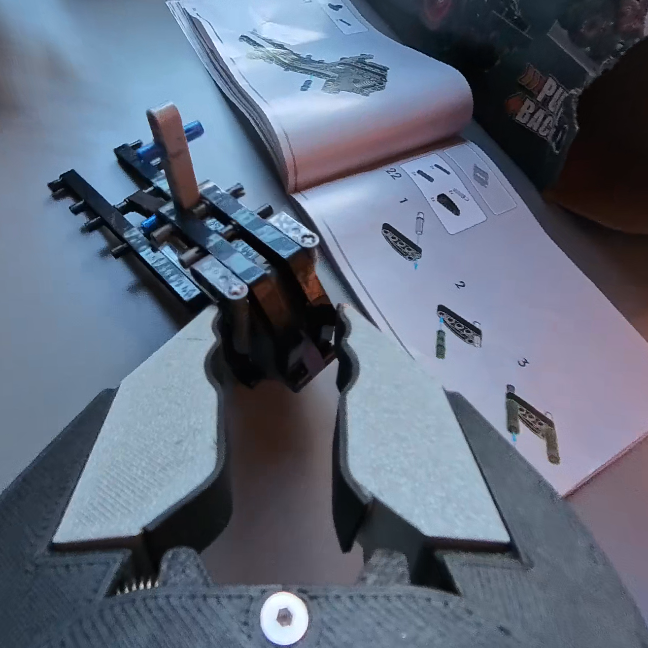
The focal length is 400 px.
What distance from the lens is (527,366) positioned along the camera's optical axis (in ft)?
0.674

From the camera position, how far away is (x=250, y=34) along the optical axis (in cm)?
27.5

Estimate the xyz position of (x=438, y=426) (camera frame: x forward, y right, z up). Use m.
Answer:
(0.086, 0.024, -0.022)

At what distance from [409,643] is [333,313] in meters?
0.103

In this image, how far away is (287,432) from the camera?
16.8 centimetres

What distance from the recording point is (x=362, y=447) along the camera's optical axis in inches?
3.10

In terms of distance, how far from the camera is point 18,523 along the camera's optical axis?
58 millimetres

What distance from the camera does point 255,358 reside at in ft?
0.503

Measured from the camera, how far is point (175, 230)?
0.509 ft

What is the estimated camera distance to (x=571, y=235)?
0.838 feet

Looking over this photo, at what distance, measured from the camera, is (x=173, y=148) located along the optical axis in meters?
0.129

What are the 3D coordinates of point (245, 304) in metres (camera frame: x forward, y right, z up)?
(0.125, -0.026, 0.006)

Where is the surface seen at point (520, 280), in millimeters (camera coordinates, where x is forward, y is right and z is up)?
(230, 105, 22)
